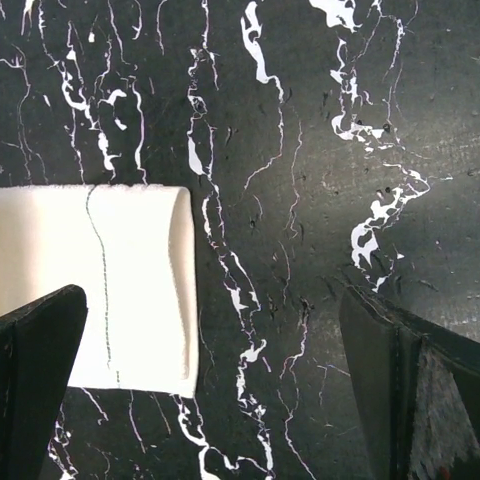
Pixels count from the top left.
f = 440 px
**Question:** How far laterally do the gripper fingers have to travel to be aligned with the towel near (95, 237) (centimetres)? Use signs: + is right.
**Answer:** -9.5

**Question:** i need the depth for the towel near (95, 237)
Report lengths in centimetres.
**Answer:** 32.7

